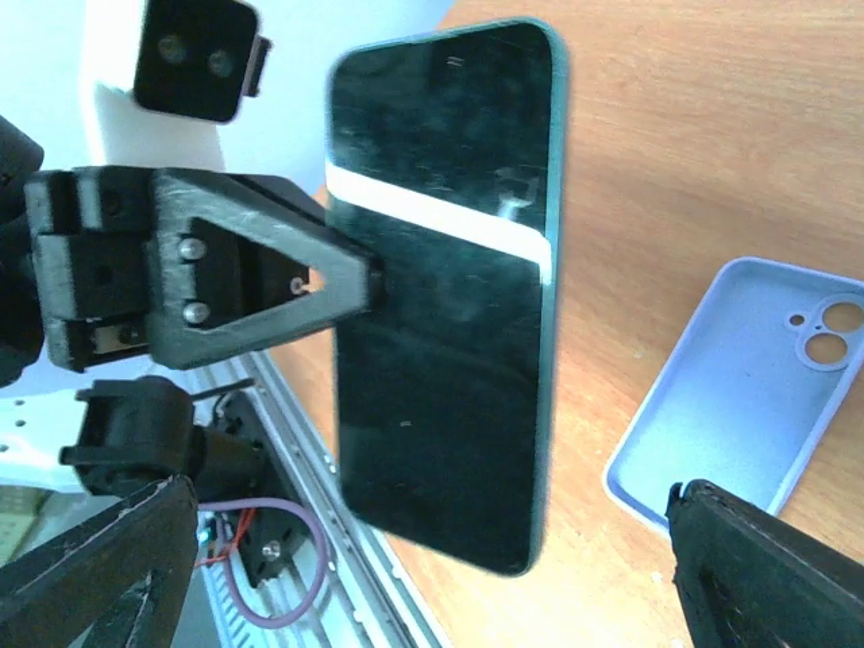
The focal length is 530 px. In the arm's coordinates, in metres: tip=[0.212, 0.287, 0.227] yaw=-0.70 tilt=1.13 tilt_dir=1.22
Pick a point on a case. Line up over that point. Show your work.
Case: pixel (736, 412)
Where the gripper would land: (705, 597)
Gap right in the image ≈ 0.037 m
Gap up in the image ≈ 0.081 m
Image right, in the arm's axes = (cos(yaw), sin(yaw)) = (cos(-0.70), sin(-0.70)) = (0.765, -0.644)
Image up, in the arm's axes = (-sin(yaw), cos(yaw)) = (0.644, 0.765)
Move = gap right * image right + gap up * image up = 0.037 * (0.765, -0.644) + 0.081 * (0.644, 0.765) = (0.080, 0.038) m
Goal = tip + move = (0.212, 0.287) + (0.080, 0.038) = (0.292, 0.325) m
Length of the move = sqrt(0.080^2 + 0.038^2) = 0.089 m
Already lined up (within 0.02 m)? 0.089 >= 0.02, so no
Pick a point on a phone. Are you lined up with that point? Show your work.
Phone: pixel (446, 155)
Where the gripper would land: (705, 597)
Gap right in the image ≈ 0.007 m, ignoring height (the point only appears left of the landing spot because of the viewpoint)
Gap up in the image ≈ 0.085 m
Image right, in the arm's axes = (cos(yaw), sin(yaw)) = (cos(-0.70), sin(-0.70)) = (0.765, -0.644)
Image up, in the arm's axes = (-sin(yaw), cos(yaw)) = (0.644, 0.765)
Move = gap right * image right + gap up * image up = 0.007 * (0.765, -0.644) + 0.085 * (0.644, 0.765) = (0.060, 0.061) m
Goal = tip + move = (0.212, 0.287) + (0.060, 0.061) = (0.272, 0.348) m
Length of the move = sqrt(0.060^2 + 0.061^2) = 0.086 m
Lined up (within 0.02 m)? 0.086 >= 0.02, so no
